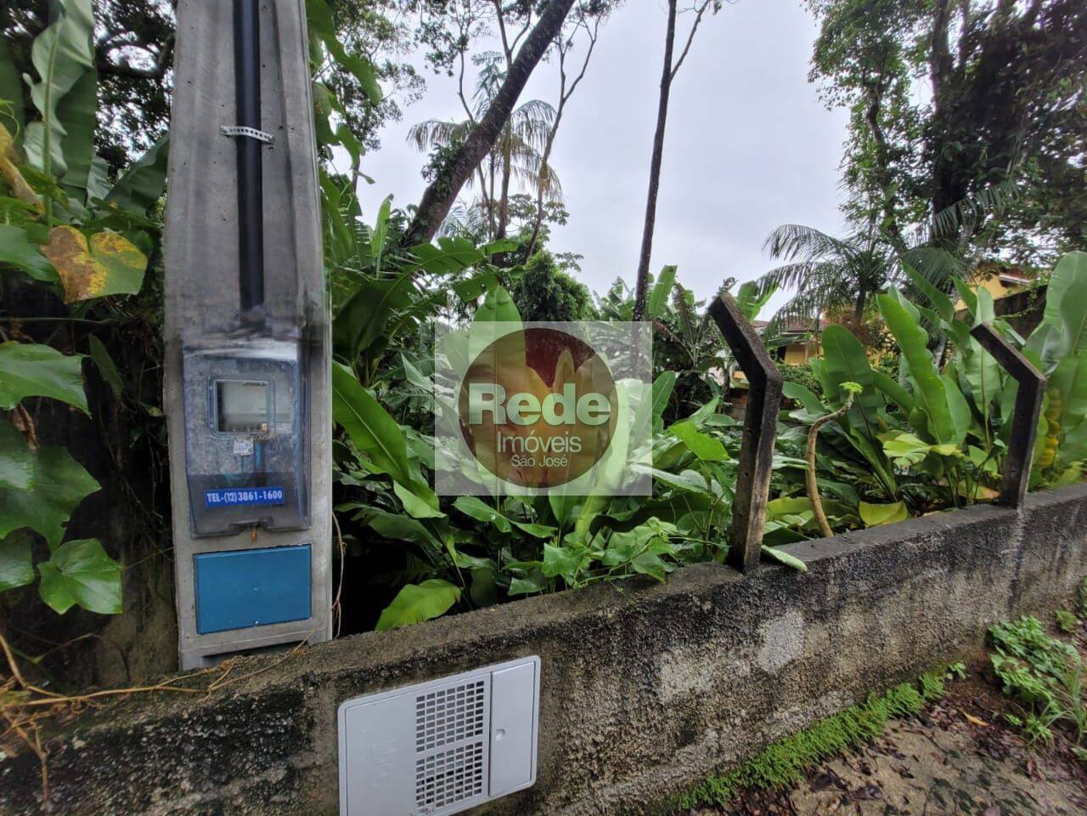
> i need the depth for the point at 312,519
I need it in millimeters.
1094
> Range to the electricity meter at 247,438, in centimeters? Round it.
102
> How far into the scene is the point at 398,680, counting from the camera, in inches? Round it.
44
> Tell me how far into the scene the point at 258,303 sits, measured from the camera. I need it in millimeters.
1024
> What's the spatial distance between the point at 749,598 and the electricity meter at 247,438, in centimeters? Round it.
125
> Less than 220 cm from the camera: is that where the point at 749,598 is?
yes
